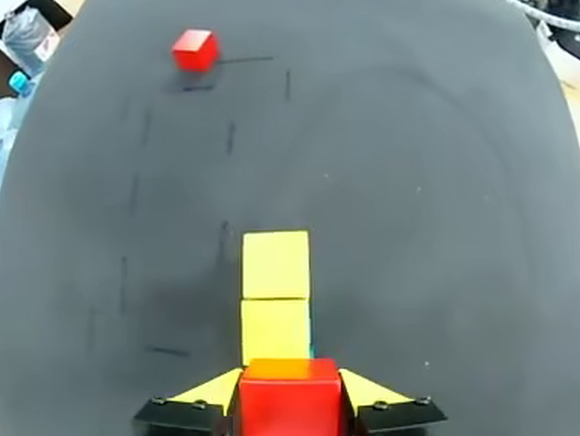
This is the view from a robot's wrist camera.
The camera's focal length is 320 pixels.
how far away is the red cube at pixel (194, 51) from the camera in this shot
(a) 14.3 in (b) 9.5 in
b
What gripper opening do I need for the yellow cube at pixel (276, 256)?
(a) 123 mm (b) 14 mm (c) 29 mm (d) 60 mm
c
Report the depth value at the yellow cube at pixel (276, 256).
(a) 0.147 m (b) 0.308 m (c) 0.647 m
a
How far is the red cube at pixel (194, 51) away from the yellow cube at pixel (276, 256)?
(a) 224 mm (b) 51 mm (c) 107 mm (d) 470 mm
a
